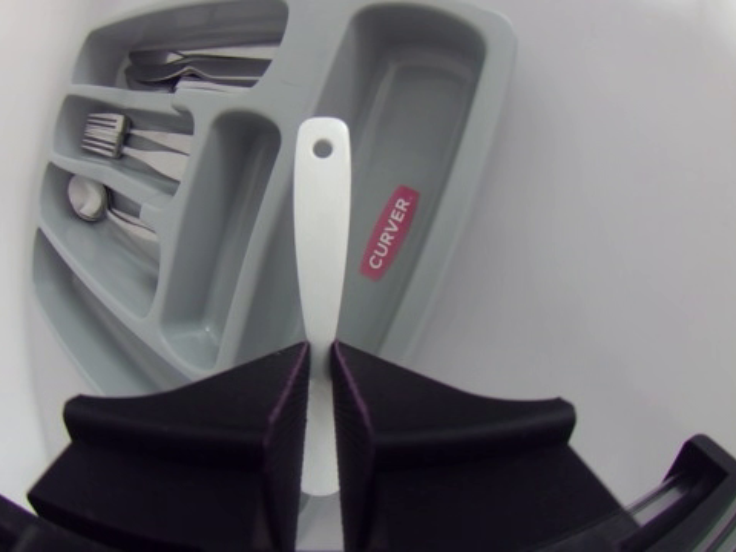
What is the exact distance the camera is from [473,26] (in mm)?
105

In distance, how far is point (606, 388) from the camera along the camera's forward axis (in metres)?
0.12

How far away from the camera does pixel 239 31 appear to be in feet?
0.55

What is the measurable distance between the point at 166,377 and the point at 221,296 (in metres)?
0.11

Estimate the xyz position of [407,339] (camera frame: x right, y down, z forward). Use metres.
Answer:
(0.014, 0.023, 0.123)

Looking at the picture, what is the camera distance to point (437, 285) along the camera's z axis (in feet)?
0.39

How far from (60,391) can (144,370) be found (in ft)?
1.07

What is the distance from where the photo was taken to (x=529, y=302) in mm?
138

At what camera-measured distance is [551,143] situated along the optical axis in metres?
0.13

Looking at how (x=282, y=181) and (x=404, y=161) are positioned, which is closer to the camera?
(x=282, y=181)

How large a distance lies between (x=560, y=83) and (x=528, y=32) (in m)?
0.03

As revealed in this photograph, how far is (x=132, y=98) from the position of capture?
194mm

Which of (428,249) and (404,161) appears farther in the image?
(404,161)

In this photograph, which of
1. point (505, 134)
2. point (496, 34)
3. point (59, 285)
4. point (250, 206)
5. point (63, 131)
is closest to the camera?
point (496, 34)

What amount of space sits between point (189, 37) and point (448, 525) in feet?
0.94

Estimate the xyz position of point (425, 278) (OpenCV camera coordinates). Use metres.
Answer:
(0.020, 0.001, 0.119)

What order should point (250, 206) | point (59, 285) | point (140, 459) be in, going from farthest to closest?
point (59, 285) → point (250, 206) → point (140, 459)

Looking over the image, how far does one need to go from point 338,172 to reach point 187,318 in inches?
5.17

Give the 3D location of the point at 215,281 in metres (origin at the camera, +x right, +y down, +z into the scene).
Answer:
(-0.083, 0.004, 0.179)

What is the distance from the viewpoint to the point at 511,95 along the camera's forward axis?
0.435 ft

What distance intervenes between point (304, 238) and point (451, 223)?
51mm

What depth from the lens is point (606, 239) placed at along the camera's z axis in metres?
0.12

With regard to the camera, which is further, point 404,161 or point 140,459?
point 404,161
